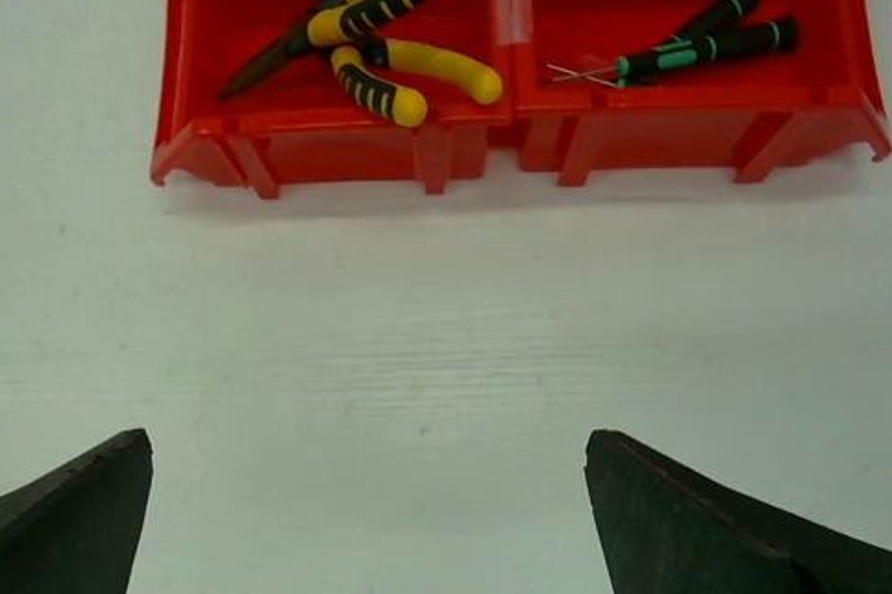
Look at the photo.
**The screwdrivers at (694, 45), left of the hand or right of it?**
right

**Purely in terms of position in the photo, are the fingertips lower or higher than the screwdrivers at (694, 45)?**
lower

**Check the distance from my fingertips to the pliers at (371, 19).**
approximately 22.2 centimetres

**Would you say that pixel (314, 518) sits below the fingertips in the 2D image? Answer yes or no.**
yes

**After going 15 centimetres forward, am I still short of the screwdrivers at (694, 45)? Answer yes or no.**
yes

